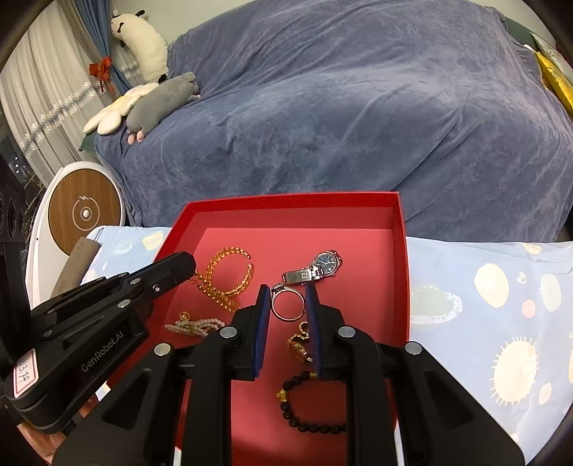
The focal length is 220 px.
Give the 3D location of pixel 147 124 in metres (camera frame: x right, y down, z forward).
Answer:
(-0.648, -0.502, 0.782)

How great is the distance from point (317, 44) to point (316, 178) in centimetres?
59.3

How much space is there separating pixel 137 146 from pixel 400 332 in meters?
1.12

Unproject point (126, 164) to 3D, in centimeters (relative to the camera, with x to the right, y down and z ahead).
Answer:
(-78.1, -33.5, 83.3)

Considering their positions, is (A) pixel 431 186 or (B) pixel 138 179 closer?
(A) pixel 431 186

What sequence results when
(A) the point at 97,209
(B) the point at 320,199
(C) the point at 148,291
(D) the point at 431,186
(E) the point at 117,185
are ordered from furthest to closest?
(E) the point at 117,185 → (A) the point at 97,209 → (D) the point at 431,186 → (B) the point at 320,199 → (C) the point at 148,291

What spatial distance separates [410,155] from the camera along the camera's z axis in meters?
0.48

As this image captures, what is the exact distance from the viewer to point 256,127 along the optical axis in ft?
1.91

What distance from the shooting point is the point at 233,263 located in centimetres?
23.6

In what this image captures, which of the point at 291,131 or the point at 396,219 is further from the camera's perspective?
the point at 291,131

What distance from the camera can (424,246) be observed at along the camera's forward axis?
18.5 centimetres

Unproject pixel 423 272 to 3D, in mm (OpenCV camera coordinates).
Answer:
(124, 36, 170)

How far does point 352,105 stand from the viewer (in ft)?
1.56

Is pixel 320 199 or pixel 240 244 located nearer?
pixel 320 199

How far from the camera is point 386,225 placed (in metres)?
0.20

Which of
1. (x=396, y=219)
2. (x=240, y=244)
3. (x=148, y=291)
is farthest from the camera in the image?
(x=240, y=244)

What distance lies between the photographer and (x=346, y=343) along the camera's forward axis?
0.07 meters

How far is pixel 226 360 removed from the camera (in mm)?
67

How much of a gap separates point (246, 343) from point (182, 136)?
80.4 cm

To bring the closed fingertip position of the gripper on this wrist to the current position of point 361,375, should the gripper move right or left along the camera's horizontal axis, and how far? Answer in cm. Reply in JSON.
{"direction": "right", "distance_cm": 2.1}

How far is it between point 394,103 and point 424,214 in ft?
1.04

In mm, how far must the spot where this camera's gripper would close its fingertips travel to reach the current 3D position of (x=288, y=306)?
67

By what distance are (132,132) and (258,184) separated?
766 mm

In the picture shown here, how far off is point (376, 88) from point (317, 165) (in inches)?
11.25

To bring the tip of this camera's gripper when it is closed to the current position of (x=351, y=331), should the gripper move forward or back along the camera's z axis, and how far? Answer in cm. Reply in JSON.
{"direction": "back", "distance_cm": 5.3}

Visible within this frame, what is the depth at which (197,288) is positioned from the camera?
0.23m

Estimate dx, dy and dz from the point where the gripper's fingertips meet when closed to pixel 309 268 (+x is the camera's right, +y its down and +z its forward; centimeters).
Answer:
(1.8, -0.6, 5.8)
